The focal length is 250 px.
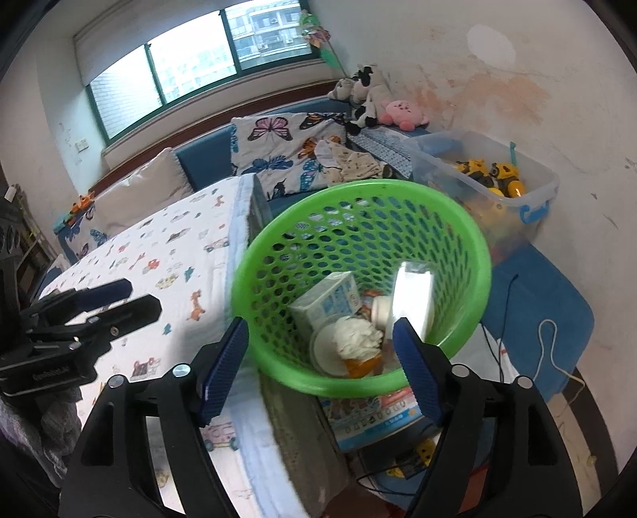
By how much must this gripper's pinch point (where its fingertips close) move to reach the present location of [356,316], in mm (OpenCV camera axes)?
(55, 56, 249)

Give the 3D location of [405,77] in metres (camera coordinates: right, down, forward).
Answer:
(0.392, -0.826, 0.858)

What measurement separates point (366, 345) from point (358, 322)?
3.0cm

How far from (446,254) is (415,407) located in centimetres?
26.6

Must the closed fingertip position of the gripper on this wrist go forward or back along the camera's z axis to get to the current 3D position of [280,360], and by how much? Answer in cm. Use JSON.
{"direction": "forward", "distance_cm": 6.2}

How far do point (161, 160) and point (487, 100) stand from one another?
4.698ft

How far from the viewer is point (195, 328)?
0.25 m

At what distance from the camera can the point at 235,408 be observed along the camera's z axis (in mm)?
177

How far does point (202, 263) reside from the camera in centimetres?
34.3

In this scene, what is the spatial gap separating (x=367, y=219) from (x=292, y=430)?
28.5cm

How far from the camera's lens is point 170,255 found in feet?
1.25

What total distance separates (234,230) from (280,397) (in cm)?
27.6

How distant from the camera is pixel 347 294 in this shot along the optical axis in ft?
1.20

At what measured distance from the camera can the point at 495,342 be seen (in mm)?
414

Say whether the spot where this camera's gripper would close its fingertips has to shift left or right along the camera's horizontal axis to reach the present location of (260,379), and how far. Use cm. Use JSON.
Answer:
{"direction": "left", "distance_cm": 5.5}

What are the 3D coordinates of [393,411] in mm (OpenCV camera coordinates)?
(123, 260, 343)

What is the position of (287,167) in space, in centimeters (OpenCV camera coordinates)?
(-15.0, -41.1, 107.1)

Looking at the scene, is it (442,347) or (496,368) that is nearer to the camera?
(442,347)

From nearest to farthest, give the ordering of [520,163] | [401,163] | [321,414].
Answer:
1. [321,414]
2. [520,163]
3. [401,163]

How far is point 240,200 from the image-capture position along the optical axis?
46.5cm

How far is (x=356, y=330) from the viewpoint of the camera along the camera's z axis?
0.27 m

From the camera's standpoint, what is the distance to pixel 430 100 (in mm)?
801

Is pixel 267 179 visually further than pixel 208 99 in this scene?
No

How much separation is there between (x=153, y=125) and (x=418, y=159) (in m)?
1.93

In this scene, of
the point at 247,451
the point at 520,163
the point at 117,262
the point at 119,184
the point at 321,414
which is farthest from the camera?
the point at 119,184

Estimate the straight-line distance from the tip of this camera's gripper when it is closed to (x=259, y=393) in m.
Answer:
0.11

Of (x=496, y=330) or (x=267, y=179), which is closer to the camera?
(x=496, y=330)
